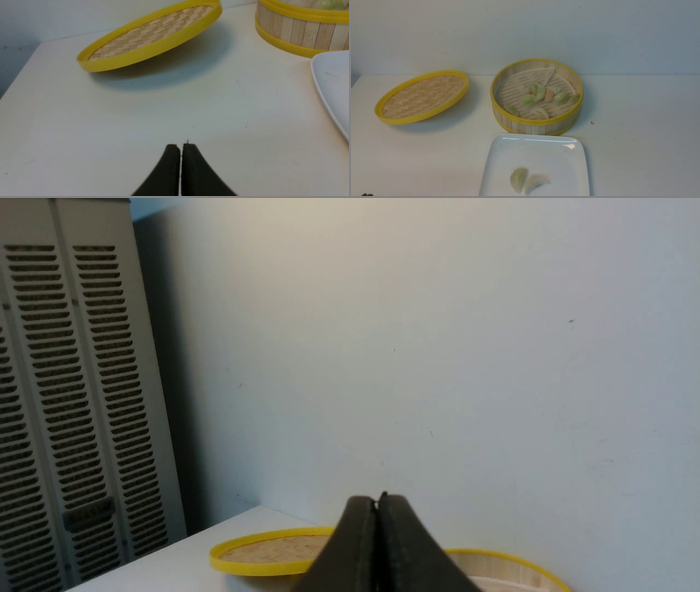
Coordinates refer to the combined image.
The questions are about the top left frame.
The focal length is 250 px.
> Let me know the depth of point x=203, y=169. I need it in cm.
9.0 cm.
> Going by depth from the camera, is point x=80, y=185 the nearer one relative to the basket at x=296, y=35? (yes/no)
Yes.
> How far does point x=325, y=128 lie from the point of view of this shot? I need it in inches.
11.0 in.
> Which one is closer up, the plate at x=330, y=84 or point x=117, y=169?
Point x=117, y=169.
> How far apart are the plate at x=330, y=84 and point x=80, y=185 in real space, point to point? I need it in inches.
13.0 in.
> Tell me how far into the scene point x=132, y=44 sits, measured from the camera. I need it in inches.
18.2 in.
